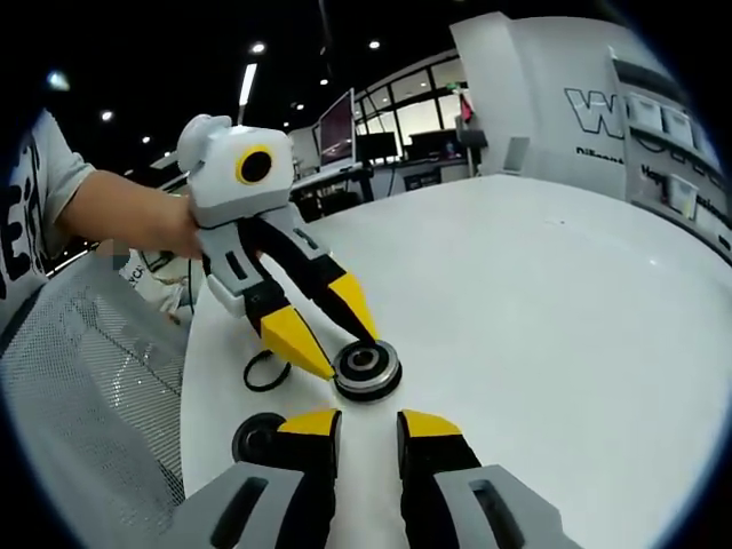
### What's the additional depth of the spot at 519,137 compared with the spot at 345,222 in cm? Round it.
90 cm

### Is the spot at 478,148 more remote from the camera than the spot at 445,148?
no

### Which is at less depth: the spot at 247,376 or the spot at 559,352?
the spot at 559,352

